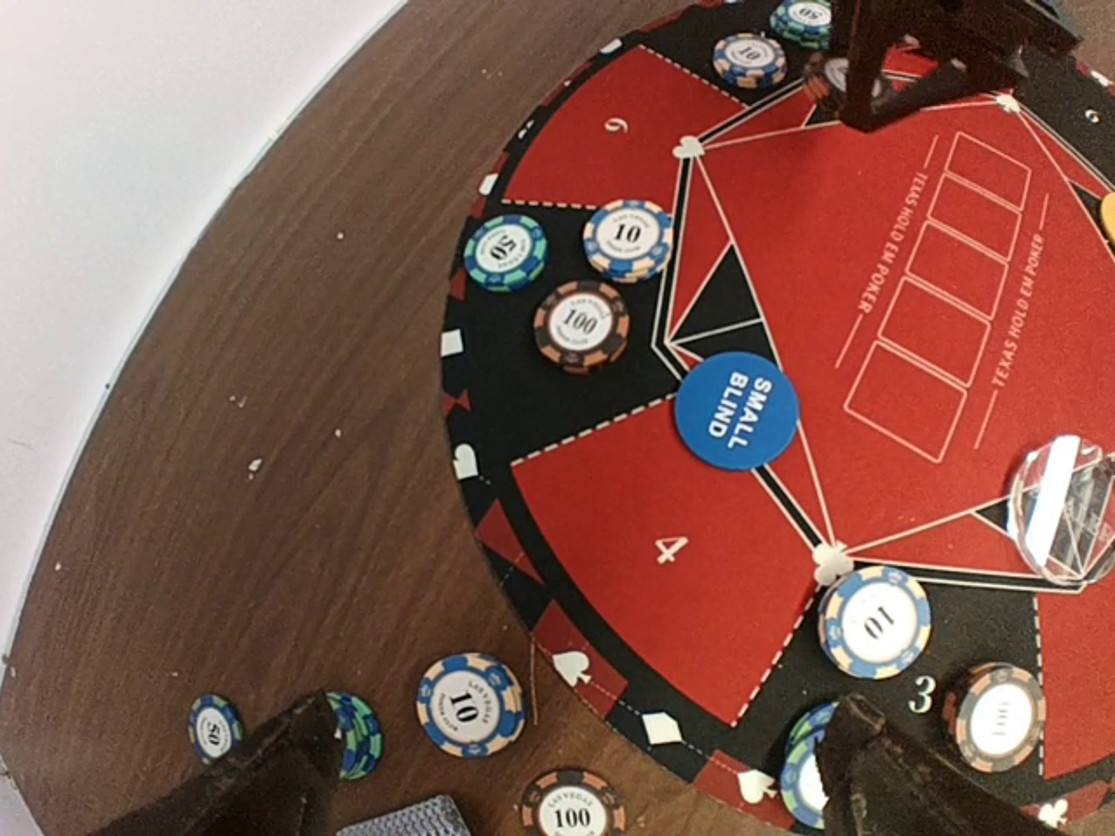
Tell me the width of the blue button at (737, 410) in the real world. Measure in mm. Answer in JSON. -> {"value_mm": 49}
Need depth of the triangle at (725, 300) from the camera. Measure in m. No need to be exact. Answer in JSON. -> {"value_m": 0.24}
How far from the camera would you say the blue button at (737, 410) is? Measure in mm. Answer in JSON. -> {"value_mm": 222}
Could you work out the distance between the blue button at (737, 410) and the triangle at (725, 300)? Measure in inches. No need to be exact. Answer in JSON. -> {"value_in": 2}
